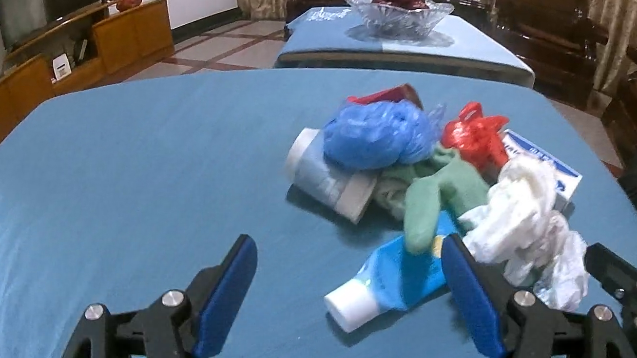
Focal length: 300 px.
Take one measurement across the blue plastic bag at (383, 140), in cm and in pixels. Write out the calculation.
Real size ≈ 5.4 cm
Endpoints: (383, 100), (384, 168)
Apparent size = sqrt((384 - 383)^2 + (168 - 100)^2) = 68 px
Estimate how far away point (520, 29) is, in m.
1.687
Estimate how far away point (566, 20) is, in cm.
174.5
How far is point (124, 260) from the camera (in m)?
0.197
